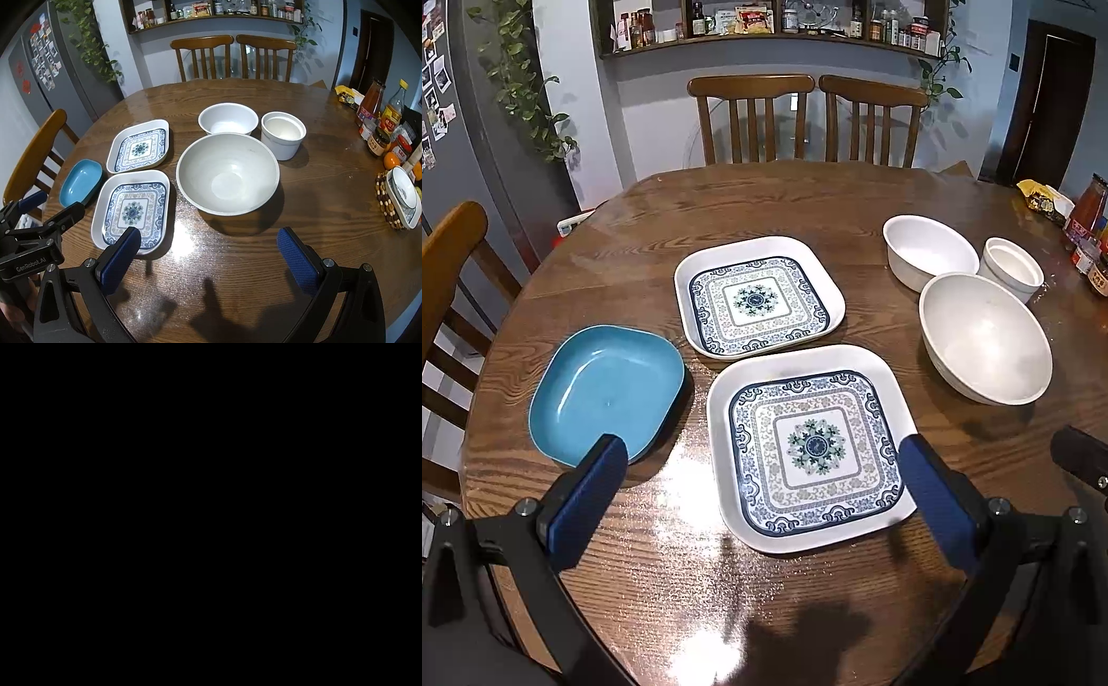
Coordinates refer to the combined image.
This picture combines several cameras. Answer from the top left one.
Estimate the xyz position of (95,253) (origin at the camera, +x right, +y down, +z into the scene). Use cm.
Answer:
(-20.0, 12.9, 21.2)

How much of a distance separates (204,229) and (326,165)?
0.268 metres

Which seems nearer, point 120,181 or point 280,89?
point 120,181

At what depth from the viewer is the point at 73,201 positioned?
27.5cm

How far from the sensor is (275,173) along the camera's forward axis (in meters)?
0.206

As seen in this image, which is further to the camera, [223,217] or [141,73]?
[141,73]

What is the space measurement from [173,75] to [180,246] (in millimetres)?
1457

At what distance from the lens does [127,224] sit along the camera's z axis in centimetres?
23.8

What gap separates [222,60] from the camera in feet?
3.341

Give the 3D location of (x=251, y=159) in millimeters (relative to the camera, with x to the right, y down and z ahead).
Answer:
(68, -34, 254)

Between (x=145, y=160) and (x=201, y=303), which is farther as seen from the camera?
(x=145, y=160)

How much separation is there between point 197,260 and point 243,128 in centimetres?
26.7

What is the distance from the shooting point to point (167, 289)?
7.13 inches

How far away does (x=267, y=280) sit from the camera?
17.7 centimetres

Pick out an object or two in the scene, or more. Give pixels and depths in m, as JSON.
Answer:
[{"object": "counter", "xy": [316, 190], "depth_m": 0.243}, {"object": "round wooden table", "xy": [303, 200], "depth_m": 0.236}, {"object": "big bowl", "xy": [227, 172], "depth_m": 0.270}]

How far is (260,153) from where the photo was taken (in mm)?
240

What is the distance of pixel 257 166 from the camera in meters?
0.246

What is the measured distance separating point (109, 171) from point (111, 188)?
0.125ft
